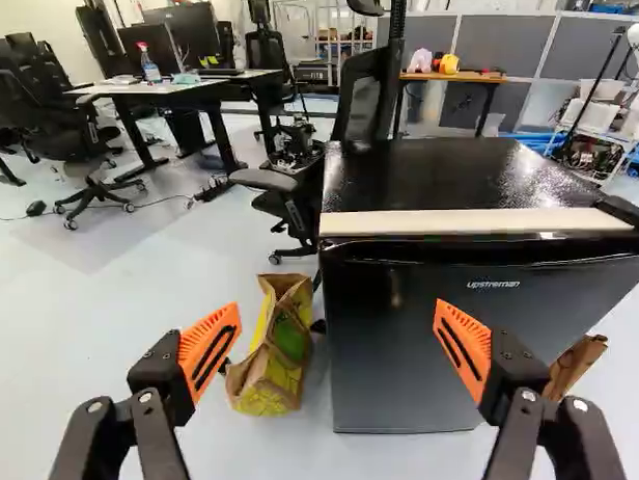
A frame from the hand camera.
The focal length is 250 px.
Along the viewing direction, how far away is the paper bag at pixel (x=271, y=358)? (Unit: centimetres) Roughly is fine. 79
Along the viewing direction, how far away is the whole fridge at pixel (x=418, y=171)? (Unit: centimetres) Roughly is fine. 45
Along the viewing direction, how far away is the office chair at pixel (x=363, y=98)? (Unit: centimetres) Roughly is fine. 75
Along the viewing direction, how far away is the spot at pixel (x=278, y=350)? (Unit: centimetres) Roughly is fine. 83
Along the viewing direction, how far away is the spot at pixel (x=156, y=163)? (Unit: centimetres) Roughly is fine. 280
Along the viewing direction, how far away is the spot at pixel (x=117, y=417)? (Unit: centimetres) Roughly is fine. 10
